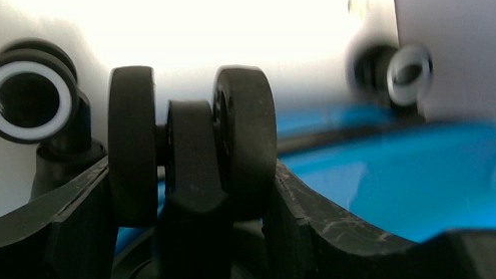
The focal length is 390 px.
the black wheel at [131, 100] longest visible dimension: 5 centimetres
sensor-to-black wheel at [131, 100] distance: 12 centimetres
